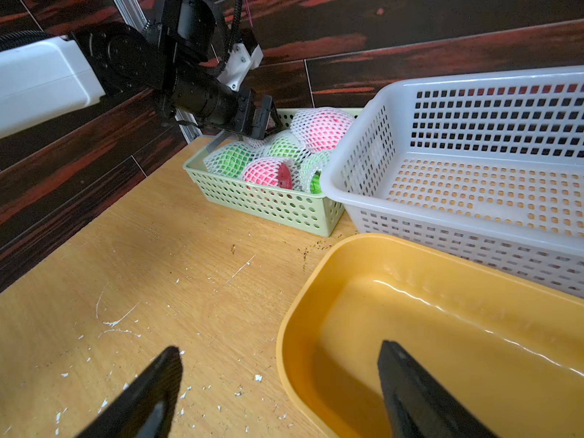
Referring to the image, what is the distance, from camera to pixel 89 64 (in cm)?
23.2

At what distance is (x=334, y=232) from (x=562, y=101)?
30.1cm

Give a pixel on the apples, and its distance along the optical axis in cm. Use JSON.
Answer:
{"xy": [323, 124], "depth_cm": 38.9}

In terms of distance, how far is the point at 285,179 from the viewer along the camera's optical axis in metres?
0.38

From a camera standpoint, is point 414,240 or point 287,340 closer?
point 287,340

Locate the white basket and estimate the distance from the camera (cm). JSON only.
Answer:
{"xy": [470, 243], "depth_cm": 22.8}

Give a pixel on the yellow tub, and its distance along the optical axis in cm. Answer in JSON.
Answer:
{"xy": [470, 360], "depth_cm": 22.4}

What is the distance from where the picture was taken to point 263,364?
261mm

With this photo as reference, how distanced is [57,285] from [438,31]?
2.380 ft

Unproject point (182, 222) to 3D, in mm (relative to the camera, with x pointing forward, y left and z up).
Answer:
(462, 214, -7)

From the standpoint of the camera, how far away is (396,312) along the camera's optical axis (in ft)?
0.86

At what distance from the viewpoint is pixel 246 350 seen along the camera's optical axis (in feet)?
0.90

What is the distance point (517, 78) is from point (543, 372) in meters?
0.30

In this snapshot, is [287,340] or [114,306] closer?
[287,340]

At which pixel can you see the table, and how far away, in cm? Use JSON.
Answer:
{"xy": [111, 285], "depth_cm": 39.4}

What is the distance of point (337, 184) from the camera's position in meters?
0.28

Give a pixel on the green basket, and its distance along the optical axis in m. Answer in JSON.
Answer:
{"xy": [263, 204], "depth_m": 0.377}

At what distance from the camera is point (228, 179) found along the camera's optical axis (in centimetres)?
37.6

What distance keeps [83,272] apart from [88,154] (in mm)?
318

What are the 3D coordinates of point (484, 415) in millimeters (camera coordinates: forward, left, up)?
(199, -146, -140)

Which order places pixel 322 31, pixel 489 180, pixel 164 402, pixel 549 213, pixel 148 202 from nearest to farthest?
pixel 164 402 < pixel 549 213 < pixel 489 180 < pixel 322 31 < pixel 148 202

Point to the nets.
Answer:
[227, 161]

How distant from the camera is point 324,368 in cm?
24.4
